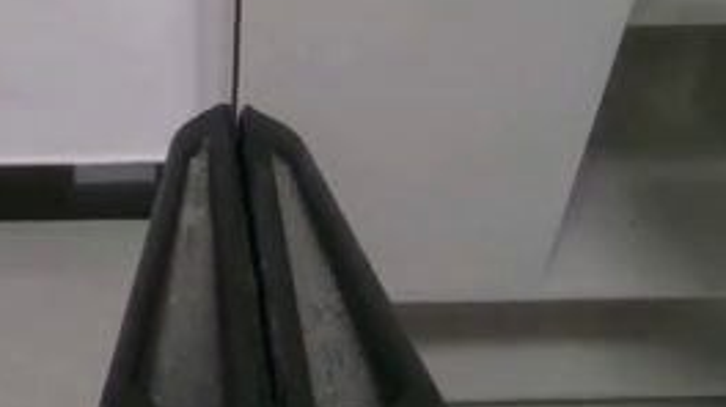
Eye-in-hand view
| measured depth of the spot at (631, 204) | 0.698 metres |
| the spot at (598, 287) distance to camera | 0.637 metres |
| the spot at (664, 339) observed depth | 0.744 metres |
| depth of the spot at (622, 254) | 0.663 metres |
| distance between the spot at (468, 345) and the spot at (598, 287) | 0.109 metres |
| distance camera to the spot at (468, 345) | 0.698 metres |
